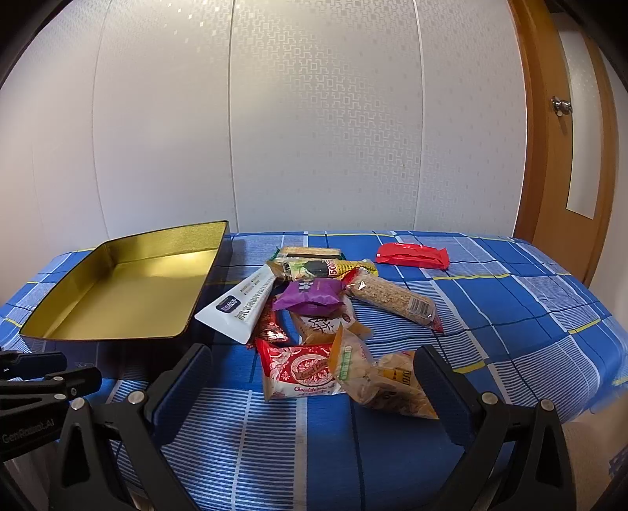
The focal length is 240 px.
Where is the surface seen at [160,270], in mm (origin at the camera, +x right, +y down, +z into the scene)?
(-250, -8, 341)

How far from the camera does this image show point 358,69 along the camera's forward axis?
34.0 cm

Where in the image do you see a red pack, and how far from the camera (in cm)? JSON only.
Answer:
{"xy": [412, 256], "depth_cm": 33.8}

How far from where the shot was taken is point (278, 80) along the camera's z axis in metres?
0.35

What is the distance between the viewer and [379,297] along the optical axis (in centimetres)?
22.9

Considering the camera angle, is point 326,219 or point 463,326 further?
point 326,219

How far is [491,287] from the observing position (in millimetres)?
282

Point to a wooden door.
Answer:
(565,149)

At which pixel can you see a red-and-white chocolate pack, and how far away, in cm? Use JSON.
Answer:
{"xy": [302, 370], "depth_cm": 16.4}

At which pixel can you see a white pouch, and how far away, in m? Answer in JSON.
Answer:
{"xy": [240, 311], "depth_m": 0.194}

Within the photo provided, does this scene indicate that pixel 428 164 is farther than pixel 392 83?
Yes

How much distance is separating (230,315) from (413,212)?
1.512ft

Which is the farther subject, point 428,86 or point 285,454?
point 428,86

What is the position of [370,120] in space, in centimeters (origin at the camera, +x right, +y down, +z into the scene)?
(11.6, -30.4, 39.6)

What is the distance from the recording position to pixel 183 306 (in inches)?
10.27

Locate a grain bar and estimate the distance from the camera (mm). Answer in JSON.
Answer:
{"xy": [397, 301], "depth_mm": 225}

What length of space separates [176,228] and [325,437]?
1.258 feet

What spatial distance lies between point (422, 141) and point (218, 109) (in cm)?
42.6

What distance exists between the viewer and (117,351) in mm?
141

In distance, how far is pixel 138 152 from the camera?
38.8 centimetres

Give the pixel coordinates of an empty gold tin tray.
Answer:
(63, 311)

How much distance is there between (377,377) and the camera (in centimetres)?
13.2

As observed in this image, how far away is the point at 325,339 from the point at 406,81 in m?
0.51
